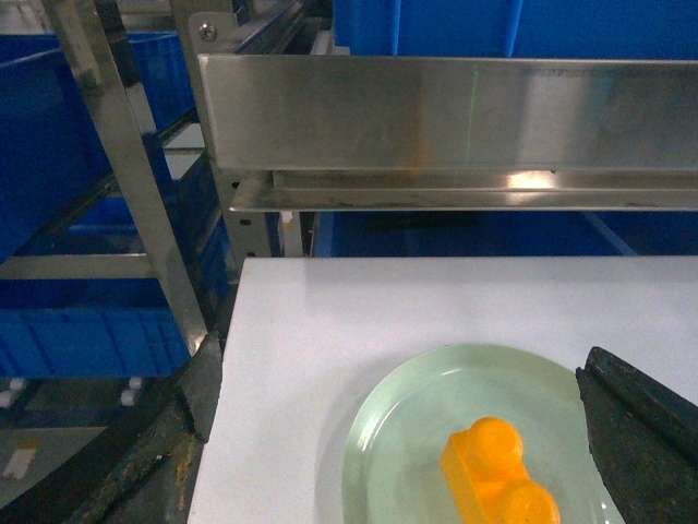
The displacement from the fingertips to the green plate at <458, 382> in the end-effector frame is 0.060 meters right, 0.145 meters down and 0.143 meters forward.
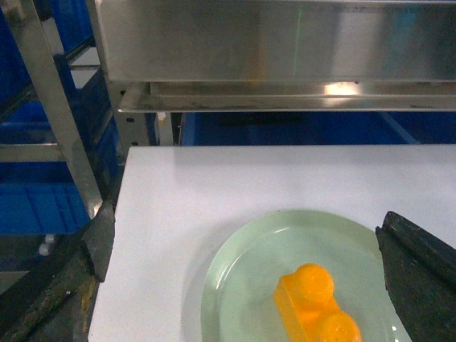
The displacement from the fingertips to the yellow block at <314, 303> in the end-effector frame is 0.056 meters right, 0.117 meters down and 0.056 meters forward.
